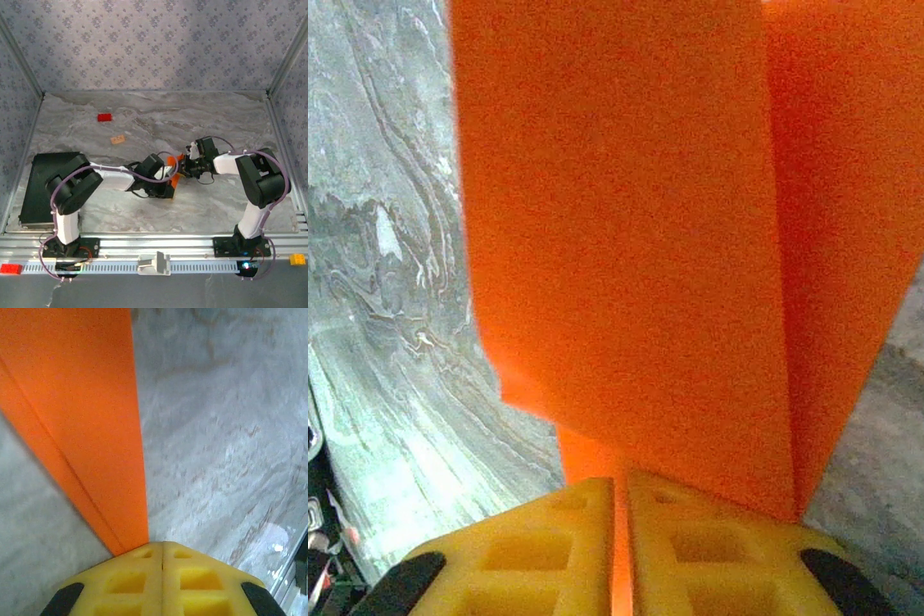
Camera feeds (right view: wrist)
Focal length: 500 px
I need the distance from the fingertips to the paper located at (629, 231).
5 centimetres.
